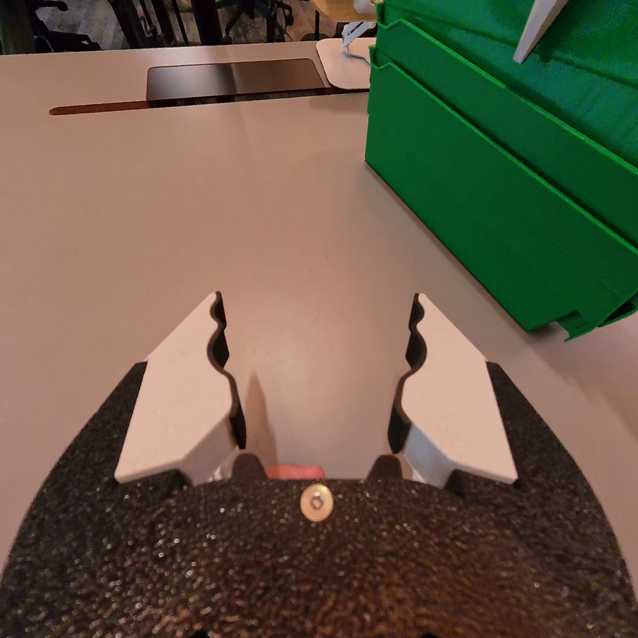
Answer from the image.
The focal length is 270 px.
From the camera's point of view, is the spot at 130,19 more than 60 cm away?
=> Yes.
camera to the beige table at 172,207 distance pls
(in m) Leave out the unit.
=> 0.285
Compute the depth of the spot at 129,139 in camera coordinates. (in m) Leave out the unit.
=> 0.331
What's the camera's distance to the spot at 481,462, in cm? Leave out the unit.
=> 6.1
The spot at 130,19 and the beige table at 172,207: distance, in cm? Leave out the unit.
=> 159.6
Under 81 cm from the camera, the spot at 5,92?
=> Yes.
